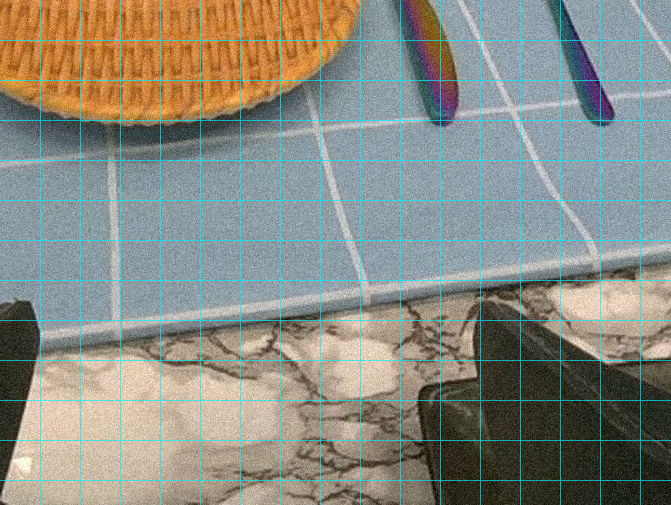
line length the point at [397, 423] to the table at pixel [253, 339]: 5.4 cm
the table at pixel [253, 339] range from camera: 25.9 cm
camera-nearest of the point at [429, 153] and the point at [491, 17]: The point at [429, 153]
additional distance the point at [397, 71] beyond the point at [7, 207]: 5.6 cm
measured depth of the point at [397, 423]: 24.6 cm
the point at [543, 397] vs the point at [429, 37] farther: The point at [429, 37]
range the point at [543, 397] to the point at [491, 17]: 28.2 cm
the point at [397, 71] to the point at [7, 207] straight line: 16.9 cm
